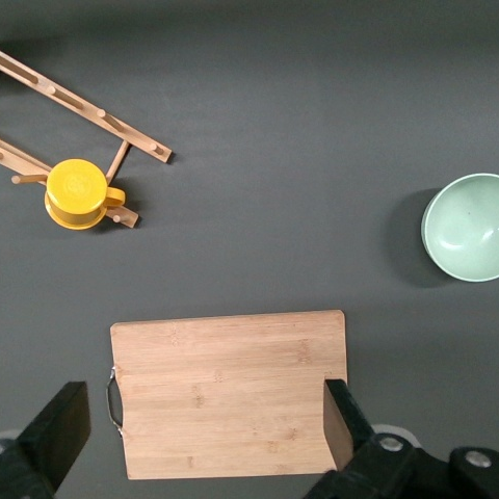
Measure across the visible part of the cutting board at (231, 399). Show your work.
True size ≈ 23.9 cm
Edges: (227, 317), (236, 475)
Size in pixels = √((236 − 227)² + (475 − 317)²) = 158 px
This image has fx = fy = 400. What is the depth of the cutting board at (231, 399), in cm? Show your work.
Distance = focal length × true size / size in pixels = 400 × 23.9 / 158 = 60.5 cm
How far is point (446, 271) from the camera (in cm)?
50.5
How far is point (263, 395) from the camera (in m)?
0.58
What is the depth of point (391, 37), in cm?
52.9
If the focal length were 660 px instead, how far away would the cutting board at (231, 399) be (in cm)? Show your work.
Distance = focal length × true size / size in pixels = 660 × 23.9 / 158 = 99.8 cm
